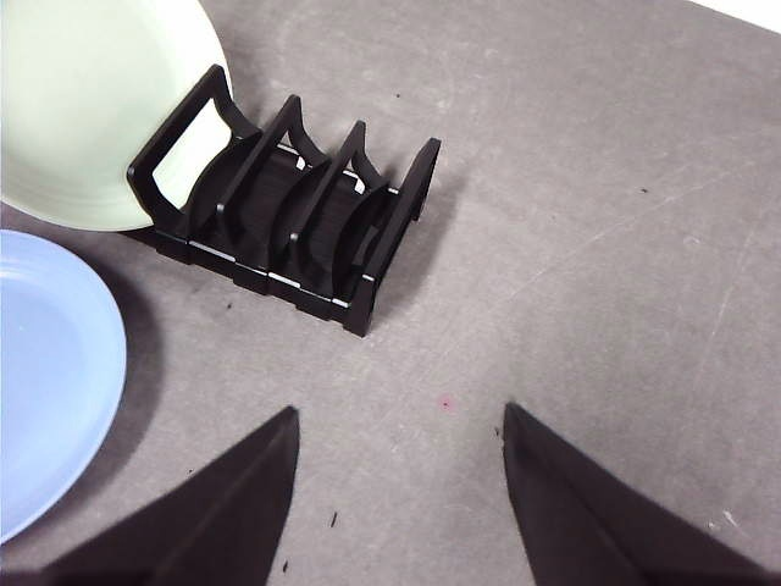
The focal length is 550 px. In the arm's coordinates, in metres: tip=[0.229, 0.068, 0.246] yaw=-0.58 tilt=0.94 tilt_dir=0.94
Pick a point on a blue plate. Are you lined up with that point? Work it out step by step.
Blue plate: at (64, 332)
Where the gripper would land if lowered vertically: (368, 554)
Offset right in the picture ≈ -0.195 m
Offset up in the picture ≈ 0.121 m
Picture right, in the arm's axes = (cos(yaw), sin(yaw)) = (cos(-0.58), sin(-0.58)) = (0.836, -0.548)
Picture up, in the arm's axes = (-sin(yaw), cos(yaw)) = (0.548, 0.836)
Move = offset right × picture right + offset up × picture up = -0.195 × (0.836, -0.548) + 0.121 × (0.548, 0.836) = (-0.097, 0.208) m
New position = tip + move = (0.229, 0.068) + (-0.097, 0.208) = (0.132, 0.276) m
Distance to move = √((-0.097)² + 0.208²) = 0.230 m
Lined up (within 0.02 m)? 0.230 ≥ 0.02, so no
